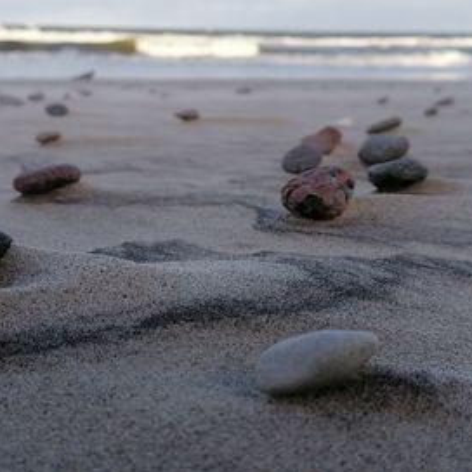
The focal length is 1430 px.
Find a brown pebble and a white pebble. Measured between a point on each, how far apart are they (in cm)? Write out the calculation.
Brown pebble: pixel (318, 193), depth ≈ 74.6 cm
White pebble: pixel (313, 361), depth ≈ 47.9 cm
Difference in the image plane ≈ 6.8 cm
Depth difference = 74.6 - 47.9 = 26.7 cm
Distance = sqrt(difference in the image plane^2 + depth difference^2) = sqrt(6.8^2 + 26.7^2) = 27.6 cm
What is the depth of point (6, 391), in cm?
49.5
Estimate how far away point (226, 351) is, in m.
0.531
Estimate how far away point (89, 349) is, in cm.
52.8
